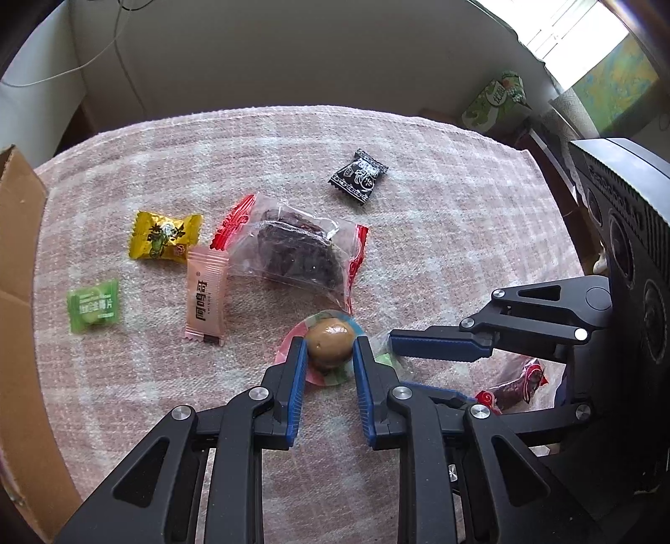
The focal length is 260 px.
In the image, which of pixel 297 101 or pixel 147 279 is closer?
pixel 147 279

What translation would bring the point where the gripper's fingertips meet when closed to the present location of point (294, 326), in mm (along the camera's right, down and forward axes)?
(-19, -9, 6)

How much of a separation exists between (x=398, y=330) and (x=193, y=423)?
112 millimetres

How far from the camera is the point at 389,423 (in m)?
0.070

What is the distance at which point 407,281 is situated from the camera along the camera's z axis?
16.6 centimetres

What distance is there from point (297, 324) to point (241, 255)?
4.7 centimetres

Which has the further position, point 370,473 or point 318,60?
point 318,60

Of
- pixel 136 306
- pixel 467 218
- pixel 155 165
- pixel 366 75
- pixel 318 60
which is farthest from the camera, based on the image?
pixel 366 75

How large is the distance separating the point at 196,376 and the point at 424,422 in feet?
0.358

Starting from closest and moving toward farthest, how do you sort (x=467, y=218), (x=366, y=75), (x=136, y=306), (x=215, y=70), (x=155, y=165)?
(x=136, y=306) → (x=155, y=165) → (x=467, y=218) → (x=215, y=70) → (x=366, y=75)

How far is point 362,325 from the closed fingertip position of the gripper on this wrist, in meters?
0.027

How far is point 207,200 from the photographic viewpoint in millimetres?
141

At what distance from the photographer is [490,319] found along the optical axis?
110 mm

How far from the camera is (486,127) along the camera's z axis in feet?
2.074

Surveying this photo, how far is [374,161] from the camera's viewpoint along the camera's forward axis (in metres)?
0.185

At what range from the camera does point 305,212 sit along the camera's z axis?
0.156 meters

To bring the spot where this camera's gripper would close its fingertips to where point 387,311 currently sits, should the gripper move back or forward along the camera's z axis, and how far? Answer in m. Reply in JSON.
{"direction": "forward", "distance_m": 0.025}

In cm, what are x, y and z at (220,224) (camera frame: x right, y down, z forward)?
(-6.5, -3.2, 14.0)

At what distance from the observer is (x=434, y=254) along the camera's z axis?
0.180 metres

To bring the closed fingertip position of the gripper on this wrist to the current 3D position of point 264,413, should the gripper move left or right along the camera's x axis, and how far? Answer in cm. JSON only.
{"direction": "left", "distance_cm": 2.1}

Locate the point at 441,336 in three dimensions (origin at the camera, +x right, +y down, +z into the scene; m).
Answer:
(0.056, 0.029, 0.119)

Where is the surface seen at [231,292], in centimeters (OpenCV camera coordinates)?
(-5.3, 0.7, 13.1)

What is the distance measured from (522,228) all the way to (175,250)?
33.1cm

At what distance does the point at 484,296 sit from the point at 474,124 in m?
0.813

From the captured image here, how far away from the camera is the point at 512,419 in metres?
0.058

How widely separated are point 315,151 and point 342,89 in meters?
0.558

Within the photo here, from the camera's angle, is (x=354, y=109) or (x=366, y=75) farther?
(x=366, y=75)
